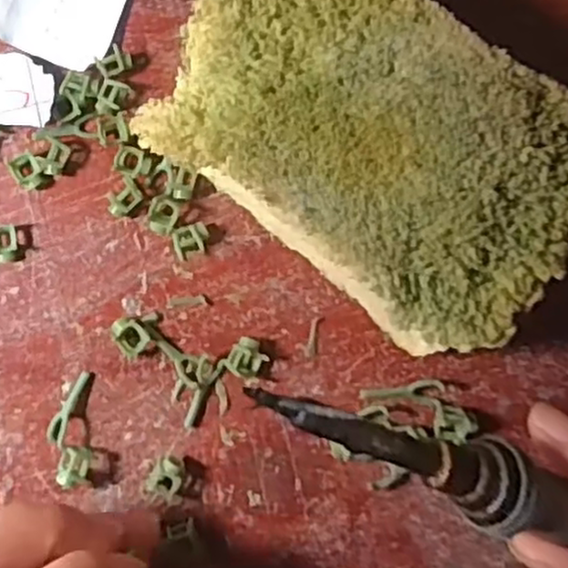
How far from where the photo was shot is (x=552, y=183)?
0.228 metres

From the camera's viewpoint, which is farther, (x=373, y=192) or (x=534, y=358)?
(x=534, y=358)

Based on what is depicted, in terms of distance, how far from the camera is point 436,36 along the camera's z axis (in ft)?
0.716

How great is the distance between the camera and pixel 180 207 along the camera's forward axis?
0.253m

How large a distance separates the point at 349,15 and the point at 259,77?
36 mm

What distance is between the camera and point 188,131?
0.721 feet

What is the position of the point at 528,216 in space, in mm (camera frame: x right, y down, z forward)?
(73, -23, 229)

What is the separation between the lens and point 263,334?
0.261 meters

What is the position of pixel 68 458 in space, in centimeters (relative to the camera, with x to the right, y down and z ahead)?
(-7.4, 5.8, 24.5)

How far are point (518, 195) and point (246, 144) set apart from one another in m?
0.083

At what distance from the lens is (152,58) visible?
0.252 meters

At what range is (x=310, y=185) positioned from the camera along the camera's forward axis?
0.217 metres

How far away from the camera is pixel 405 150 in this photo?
0.220 m

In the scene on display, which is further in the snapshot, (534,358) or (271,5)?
(534,358)

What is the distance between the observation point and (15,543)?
0.200m

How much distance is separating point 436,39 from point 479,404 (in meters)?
0.128

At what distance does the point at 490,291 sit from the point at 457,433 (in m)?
0.061

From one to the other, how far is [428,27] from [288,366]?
0.126m

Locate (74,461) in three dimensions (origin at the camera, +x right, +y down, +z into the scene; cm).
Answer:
(-7.3, 5.9, 24.6)

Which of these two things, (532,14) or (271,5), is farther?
(532,14)

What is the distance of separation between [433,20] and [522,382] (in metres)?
0.131
